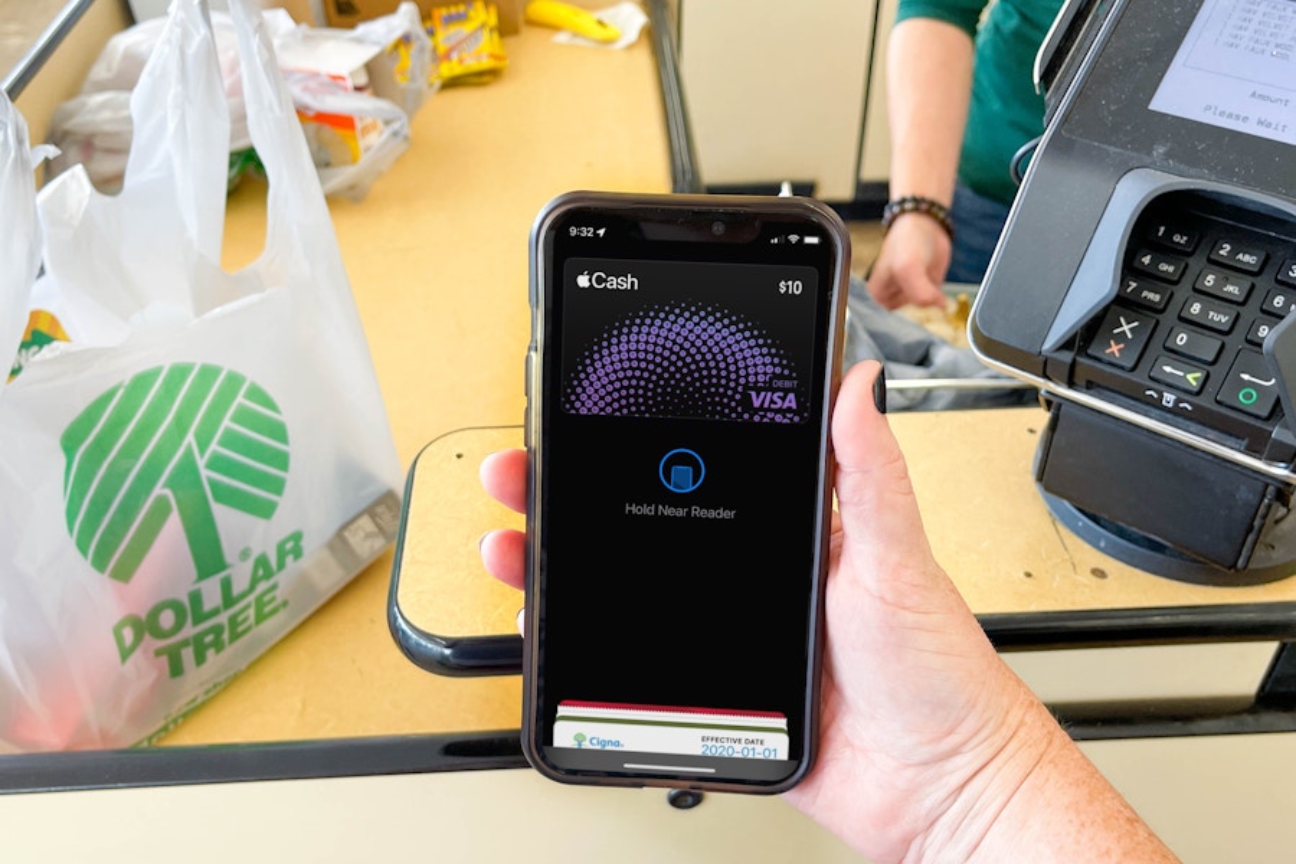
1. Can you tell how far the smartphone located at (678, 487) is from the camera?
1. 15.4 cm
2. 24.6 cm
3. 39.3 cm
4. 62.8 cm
3
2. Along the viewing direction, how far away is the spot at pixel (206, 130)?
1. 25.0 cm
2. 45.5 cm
2
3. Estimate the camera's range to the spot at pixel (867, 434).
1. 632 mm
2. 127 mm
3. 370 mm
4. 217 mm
3
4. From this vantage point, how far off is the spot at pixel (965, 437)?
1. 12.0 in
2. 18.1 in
2
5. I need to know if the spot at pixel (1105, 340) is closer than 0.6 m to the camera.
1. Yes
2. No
1
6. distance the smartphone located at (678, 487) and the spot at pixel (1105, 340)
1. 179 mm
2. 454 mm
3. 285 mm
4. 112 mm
4
